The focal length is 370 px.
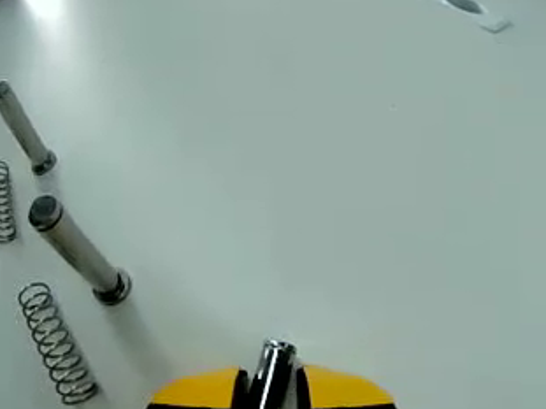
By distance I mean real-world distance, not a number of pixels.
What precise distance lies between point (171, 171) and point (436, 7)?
0.28 meters

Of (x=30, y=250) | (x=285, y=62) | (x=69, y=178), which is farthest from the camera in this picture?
(x=285, y=62)

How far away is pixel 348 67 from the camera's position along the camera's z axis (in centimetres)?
22.5

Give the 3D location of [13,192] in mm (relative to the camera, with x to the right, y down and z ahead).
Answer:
(-148, -6, 174)

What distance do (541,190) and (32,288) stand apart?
10.38 inches

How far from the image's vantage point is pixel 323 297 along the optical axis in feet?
0.46

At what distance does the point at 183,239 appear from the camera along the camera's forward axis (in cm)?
15.6

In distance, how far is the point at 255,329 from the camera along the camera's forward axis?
0.13 metres

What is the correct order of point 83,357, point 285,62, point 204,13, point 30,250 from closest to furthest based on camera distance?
point 83,357 → point 30,250 → point 285,62 → point 204,13

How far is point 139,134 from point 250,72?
80 millimetres

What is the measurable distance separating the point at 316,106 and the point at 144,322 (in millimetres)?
143

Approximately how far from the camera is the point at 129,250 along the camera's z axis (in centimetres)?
15.3

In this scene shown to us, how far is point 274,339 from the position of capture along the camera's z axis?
0.13 metres

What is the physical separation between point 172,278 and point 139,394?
0.05m

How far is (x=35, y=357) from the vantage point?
12.4 centimetres

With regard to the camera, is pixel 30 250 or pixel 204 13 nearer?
pixel 30 250

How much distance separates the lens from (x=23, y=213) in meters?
0.17

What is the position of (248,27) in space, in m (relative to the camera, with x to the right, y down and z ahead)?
(-0.019, -0.134, 0.258)

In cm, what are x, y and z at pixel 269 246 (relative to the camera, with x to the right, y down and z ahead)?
(-0.1, 1.7, 15.3)

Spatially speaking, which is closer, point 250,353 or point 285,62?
point 250,353

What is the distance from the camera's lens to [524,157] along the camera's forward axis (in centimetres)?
17.9

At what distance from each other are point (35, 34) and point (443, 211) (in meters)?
0.39

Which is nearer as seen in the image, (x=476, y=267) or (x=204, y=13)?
(x=476, y=267)
